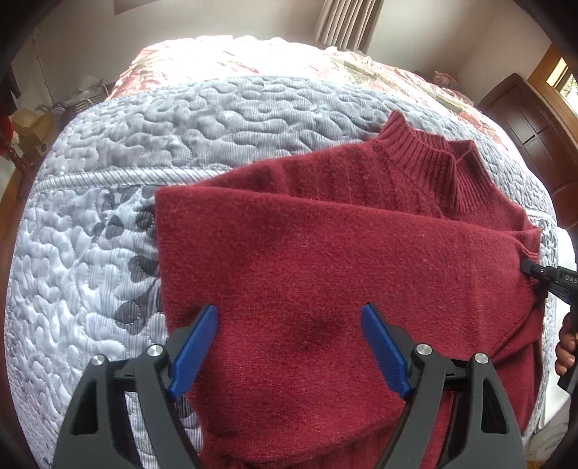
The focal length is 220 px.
From the camera's point of view, is the small sweater near <325, 259> or the ribbed collar near <426, 158> farther away?
Answer:
Probably the ribbed collar.
Less than 60 mm from the camera: is that where the grey quilt near <108, 252> is? True or false?
Answer:
false
So how far away from us is pixel <364, 343> in this picture (millimetres)?
Answer:
Around 123 mm.
How far off is pixel <231, 170> from whoever took this picture (millimetres)?
Answer:
Depth: 145 mm.
Distance of pixel <161, 118> from the lens (millimetres)?
Answer:
153 mm.
How far from the camera would you say pixel <283, 200> is (millimetres)?
Answer:
That's 139 mm.
